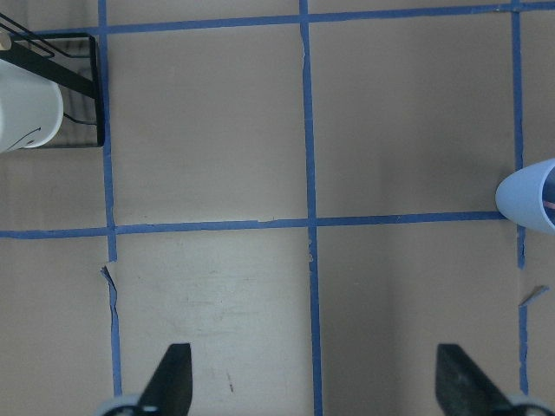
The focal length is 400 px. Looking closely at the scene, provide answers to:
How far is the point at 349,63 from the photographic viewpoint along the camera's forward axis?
1.539 ft

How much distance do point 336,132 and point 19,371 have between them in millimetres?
484

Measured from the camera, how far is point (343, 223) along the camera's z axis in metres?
0.474

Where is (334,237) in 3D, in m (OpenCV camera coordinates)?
(0.064, 0.033, 0.475)

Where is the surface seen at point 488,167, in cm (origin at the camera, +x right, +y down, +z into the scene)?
(24.2, -4.9, 46.6)

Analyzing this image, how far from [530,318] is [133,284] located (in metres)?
0.471

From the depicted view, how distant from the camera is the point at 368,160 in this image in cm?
47.1

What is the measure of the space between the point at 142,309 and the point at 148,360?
63mm

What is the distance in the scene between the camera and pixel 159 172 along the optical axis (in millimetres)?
481

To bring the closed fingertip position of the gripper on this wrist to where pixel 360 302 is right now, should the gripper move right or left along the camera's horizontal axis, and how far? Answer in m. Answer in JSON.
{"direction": "right", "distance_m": 0.083}

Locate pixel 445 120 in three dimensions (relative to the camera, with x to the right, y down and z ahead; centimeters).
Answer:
(19.2, -10.4, 46.7)

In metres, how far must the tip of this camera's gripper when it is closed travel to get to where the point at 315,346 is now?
0.336

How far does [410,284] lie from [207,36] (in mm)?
377

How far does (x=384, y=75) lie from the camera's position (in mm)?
468

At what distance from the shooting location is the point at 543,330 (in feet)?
1.535

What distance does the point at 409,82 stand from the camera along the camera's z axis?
18.39 inches

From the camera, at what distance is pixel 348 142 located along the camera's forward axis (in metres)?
0.472

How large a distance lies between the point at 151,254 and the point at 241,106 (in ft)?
0.680

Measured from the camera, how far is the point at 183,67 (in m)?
0.476

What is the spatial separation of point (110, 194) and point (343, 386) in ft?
1.186

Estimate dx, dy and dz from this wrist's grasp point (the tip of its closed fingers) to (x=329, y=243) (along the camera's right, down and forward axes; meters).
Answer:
(0.047, -0.018, 0.315)

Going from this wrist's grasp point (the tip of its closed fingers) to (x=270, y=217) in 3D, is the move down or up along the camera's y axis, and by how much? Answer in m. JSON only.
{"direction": "up", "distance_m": 0.049}
